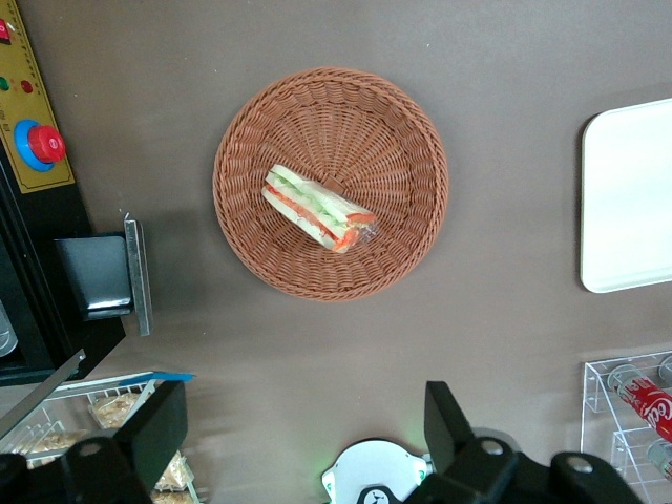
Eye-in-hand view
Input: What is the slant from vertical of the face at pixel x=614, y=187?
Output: 89°
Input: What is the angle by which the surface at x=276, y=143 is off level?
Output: 3°
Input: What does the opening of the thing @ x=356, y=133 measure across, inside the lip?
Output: 27 centimeters
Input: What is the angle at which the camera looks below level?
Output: 71°
